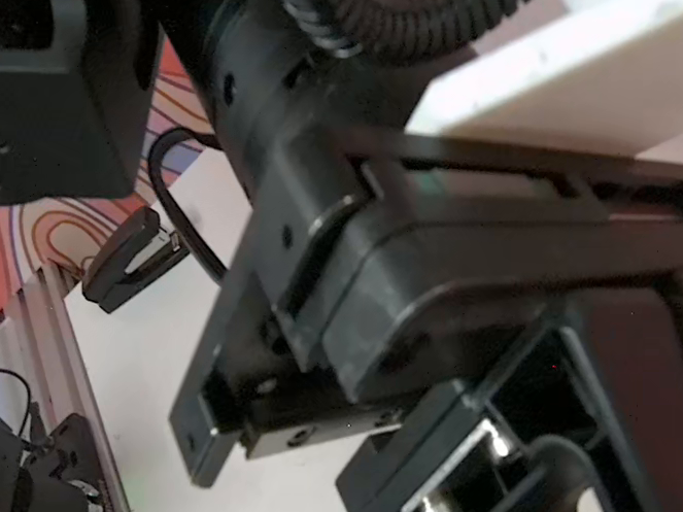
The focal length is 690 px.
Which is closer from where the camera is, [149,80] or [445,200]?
[445,200]

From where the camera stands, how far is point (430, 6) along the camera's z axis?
115mm

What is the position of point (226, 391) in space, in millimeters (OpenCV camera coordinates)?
(-19, 22, 119)

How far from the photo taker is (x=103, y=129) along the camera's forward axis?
0.538ft

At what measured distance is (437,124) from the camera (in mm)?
103

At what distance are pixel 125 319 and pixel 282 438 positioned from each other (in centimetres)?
55.9

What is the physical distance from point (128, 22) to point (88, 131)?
0.025 metres

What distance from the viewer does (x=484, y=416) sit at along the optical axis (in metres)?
0.103

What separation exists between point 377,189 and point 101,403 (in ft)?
1.901

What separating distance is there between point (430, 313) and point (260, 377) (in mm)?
47

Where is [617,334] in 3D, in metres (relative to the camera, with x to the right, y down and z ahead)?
(0.039, 0.010, 0.093)

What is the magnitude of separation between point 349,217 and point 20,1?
0.345ft

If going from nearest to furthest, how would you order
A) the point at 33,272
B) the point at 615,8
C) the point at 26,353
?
the point at 615,8
the point at 26,353
the point at 33,272

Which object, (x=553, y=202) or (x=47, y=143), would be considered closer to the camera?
(x=553, y=202)

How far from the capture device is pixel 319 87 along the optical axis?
137 millimetres

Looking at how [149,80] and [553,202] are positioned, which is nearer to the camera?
[553,202]

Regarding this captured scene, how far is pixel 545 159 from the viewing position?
0.112 m

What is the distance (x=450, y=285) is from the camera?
8.2 cm

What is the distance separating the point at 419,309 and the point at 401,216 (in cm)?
1.2

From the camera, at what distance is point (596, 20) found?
0.278 feet

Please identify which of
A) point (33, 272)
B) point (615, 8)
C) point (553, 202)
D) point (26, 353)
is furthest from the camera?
point (33, 272)

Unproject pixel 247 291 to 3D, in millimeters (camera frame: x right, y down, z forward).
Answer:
(-14, 5, 106)

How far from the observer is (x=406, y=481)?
0.118 metres
